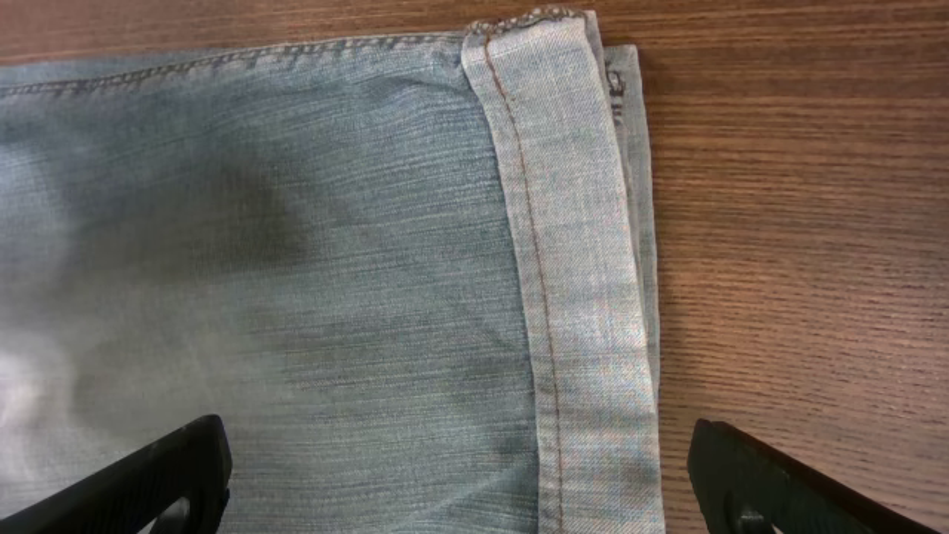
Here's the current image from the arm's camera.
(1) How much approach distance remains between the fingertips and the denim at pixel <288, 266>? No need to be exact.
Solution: approx. 85 millimetres
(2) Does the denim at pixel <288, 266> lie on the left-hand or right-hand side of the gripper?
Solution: left
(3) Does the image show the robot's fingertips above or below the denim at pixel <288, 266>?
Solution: below
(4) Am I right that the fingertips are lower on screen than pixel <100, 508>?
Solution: no
